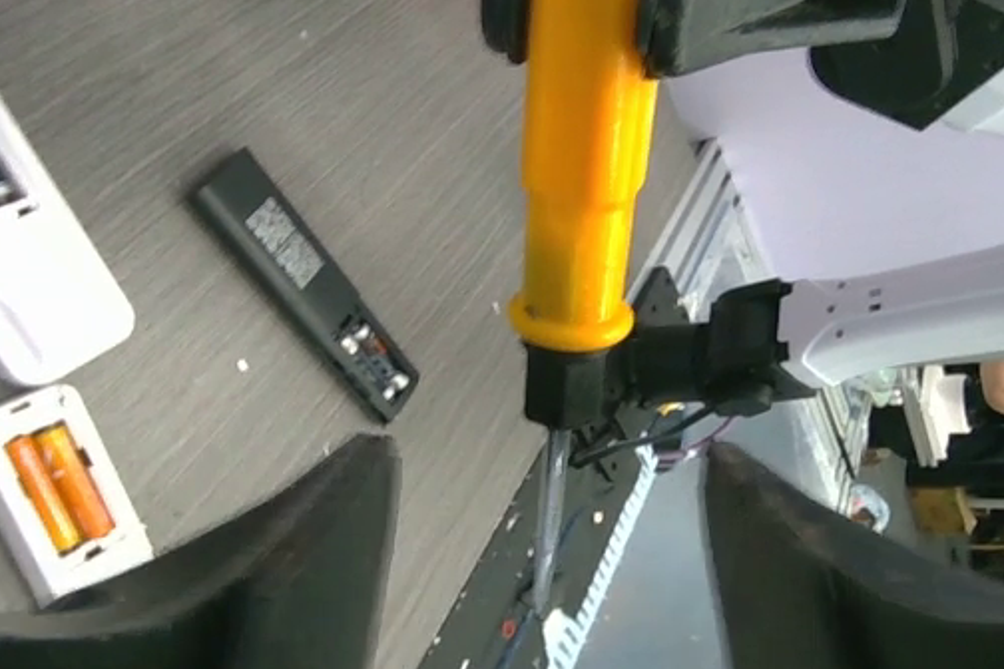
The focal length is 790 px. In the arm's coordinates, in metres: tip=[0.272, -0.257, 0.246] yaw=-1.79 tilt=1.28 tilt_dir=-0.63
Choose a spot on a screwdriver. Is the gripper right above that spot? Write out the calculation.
Screwdriver: at (590, 92)
Spot straight below the gripper: (64, 472)
Offset right in the image ≈ -0.047 m, ignoring height (the point only appears right of the landing spot because of the viewpoint)
Offset up in the image ≈ 0.038 m
Image right, in the arm's axes = (cos(yaw), sin(yaw)) = (cos(-1.79), sin(-1.79)) = (-0.217, -0.976)
Image up, in the arm's axes = (-sin(yaw), cos(yaw)) = (0.976, -0.217)
Move = offset right × image right + offset up × image up = -0.047 × (-0.217, -0.976) + 0.038 × (0.976, -0.217) = (0.047, 0.038) m
Goal = tip + move = (0.272, -0.257) + (0.047, 0.038) = (0.319, -0.219) m
Distance to move = √(0.047² + 0.038²) = 0.060 m
Lined up (within 0.02 m)? 0.060 ≥ 0.02, so no
